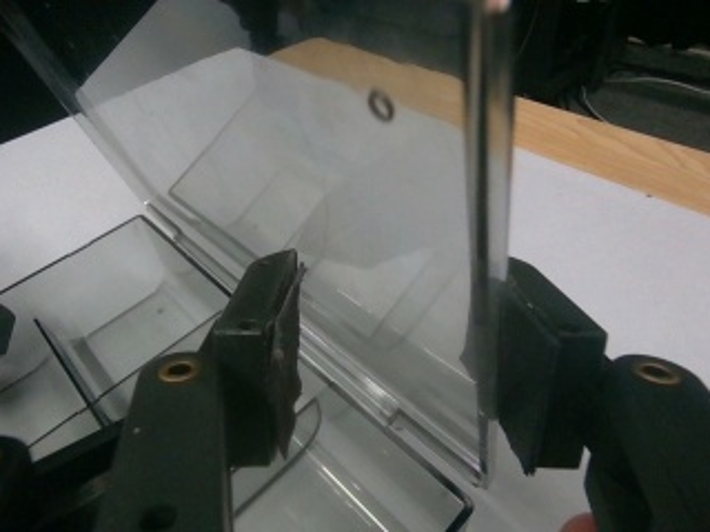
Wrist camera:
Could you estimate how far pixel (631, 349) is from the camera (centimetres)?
20.2
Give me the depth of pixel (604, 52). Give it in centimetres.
134.9
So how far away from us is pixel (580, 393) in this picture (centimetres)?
7.2
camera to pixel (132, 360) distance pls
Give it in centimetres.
21.3
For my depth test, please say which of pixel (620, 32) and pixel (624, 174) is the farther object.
pixel (620, 32)
